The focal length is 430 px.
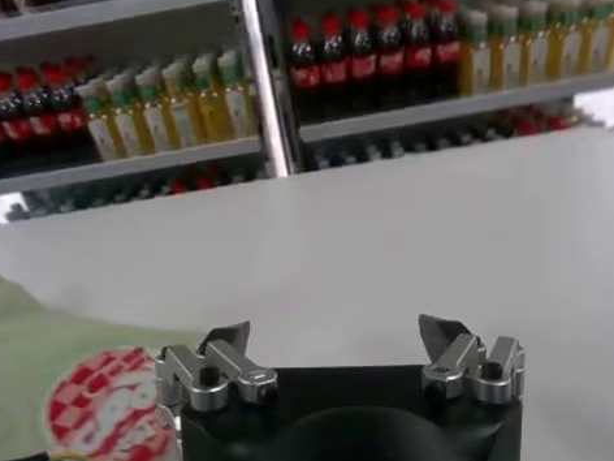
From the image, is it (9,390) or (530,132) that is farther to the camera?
(530,132)

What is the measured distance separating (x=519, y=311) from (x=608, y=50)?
42.29 inches

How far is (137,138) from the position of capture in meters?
1.140

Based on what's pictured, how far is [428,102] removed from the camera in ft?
3.602

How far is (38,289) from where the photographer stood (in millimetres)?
464

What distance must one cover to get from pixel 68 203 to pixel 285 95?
30.29 inches

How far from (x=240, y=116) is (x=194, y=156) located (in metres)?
0.160

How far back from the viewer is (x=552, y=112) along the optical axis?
1.273 meters

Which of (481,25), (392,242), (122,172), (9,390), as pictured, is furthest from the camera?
(122,172)

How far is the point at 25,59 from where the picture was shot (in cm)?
136.8

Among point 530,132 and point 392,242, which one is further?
point 530,132

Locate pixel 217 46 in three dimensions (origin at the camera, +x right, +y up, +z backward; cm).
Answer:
(-27.4, 56.8, -134.8)

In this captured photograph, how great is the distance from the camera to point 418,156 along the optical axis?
0.587 m

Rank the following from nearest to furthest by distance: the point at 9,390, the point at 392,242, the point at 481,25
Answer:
the point at 9,390 < the point at 392,242 < the point at 481,25

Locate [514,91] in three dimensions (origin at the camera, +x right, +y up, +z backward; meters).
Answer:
(0.524, 0.350, -1.065)

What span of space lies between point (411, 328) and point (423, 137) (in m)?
1.122

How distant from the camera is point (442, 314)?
31.9cm

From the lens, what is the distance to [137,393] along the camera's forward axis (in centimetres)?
28.5

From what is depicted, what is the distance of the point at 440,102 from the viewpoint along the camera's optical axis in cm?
108.3

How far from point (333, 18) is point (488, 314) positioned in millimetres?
957

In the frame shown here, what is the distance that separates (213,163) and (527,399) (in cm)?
121.5

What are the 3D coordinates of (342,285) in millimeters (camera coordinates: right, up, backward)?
(31, -48, -373)

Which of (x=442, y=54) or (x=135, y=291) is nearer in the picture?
(x=135, y=291)
